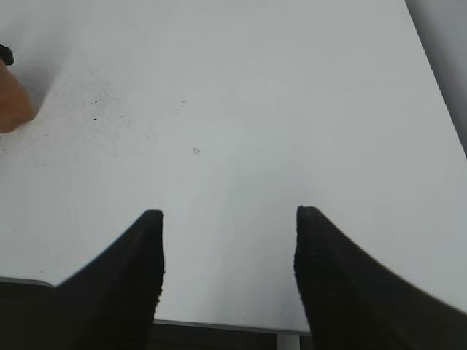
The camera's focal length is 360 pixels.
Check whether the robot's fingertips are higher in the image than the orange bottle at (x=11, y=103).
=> No.
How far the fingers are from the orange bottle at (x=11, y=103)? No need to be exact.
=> Distance is 0.39 m.
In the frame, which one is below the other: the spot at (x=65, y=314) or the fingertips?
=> In the frame, the spot at (x=65, y=314) is below the fingertips.
